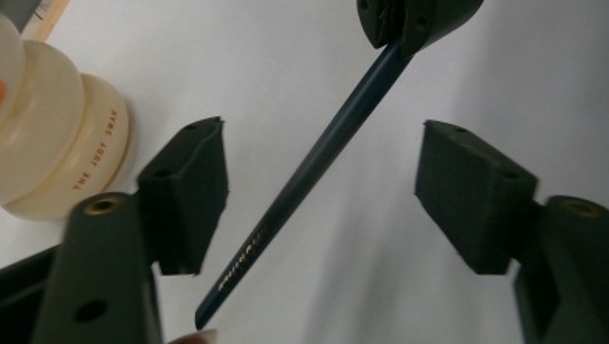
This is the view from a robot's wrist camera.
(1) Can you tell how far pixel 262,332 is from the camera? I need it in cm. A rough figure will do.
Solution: Along the camera's viewing axis, pixel 262,332 is 14cm out.
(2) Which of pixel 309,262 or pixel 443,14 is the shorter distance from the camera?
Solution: Of pixel 309,262 and pixel 443,14, the one in front from the camera's view is pixel 443,14.
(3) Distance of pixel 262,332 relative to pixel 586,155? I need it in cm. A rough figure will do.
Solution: The Euclidean distance from pixel 586,155 to pixel 262,332 measures 14cm.
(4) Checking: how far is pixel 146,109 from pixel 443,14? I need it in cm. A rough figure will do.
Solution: Measured in 3D, the distance from pixel 146,109 to pixel 443,14 is 21cm.
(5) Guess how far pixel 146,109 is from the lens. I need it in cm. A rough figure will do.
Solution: Pixel 146,109 is at a depth of 23cm.
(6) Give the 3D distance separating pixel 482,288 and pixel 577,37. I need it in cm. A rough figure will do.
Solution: The straight-line distance between pixel 482,288 and pixel 577,37 is 11cm.
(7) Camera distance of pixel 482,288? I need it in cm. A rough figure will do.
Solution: The distance from the camera to pixel 482,288 is 12cm.
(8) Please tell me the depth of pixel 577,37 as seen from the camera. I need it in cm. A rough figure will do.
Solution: Pixel 577,37 is at a depth of 14cm.
